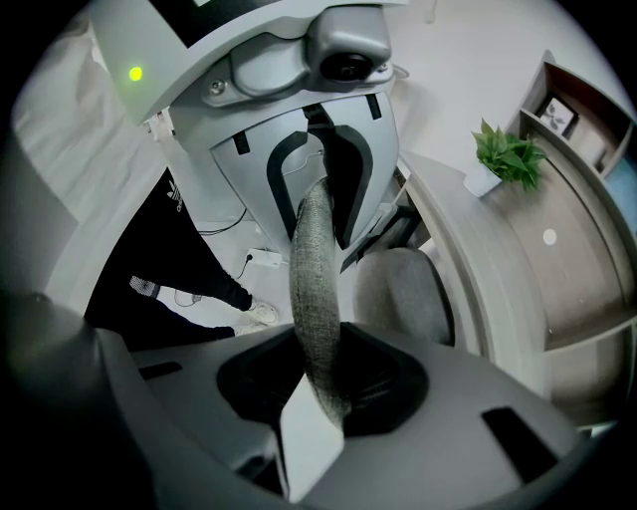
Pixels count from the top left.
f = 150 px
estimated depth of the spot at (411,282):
46.3cm
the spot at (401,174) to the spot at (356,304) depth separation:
54.0cm
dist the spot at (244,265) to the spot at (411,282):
87.0cm
